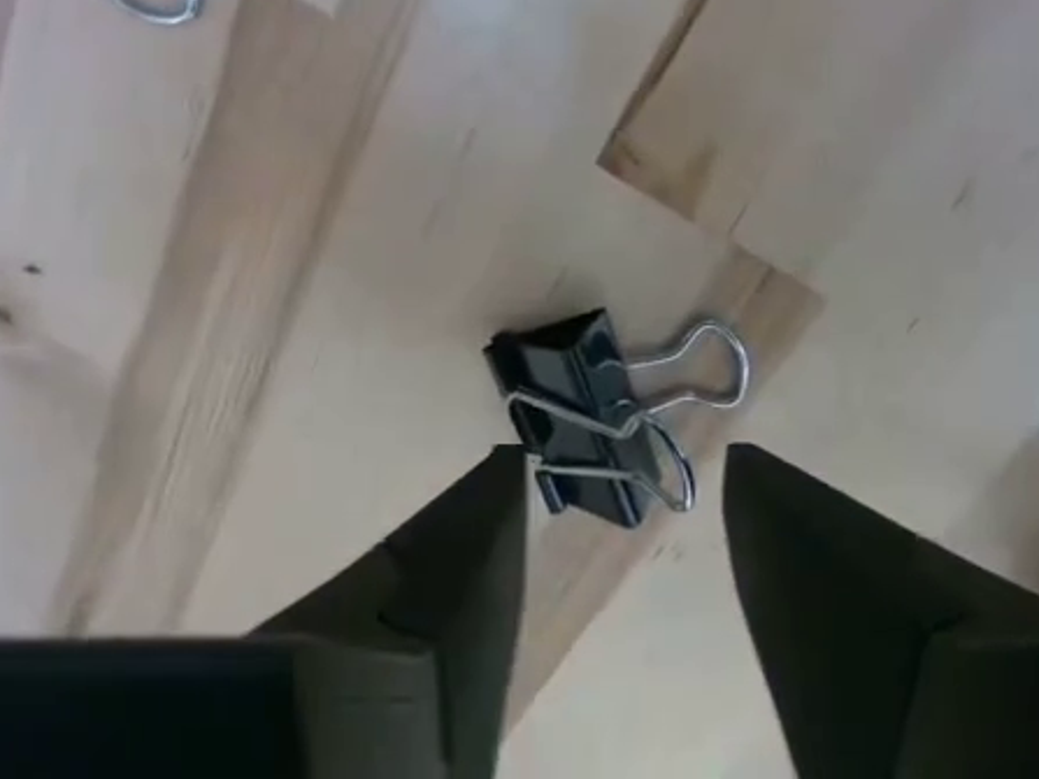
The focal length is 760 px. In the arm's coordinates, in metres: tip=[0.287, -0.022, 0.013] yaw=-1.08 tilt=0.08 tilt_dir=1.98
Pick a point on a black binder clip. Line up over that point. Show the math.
Black binder clip: at (577, 417)
Spot straight below the gripper: (640, 411)
Error right in the picture ≈ -0.011 m
Error up in the picture ≈ 0.000 m
Picture right, in the arm's axes = (cos(yaw), sin(yaw)) = (cos(-1.08), sin(-1.08)) = (0.471, -0.882)
Picture up, in the arm's axes = (-sin(yaw), cos(yaw)) = (0.882, 0.471)
Move = error right × picture right + error up × picture up = -0.011 × (0.471, -0.882) + 0.000 × (0.882, 0.471) = (-0.005, 0.010) m
Goal = tip + move = (0.287, -0.022) + (-0.005, 0.010) = (0.282, -0.012) m
Length of the move = √((-0.005)² + 0.010²) = 0.011 m
Lined up before the move (within 0.02 m)? 0.011 < 0.02, so yes
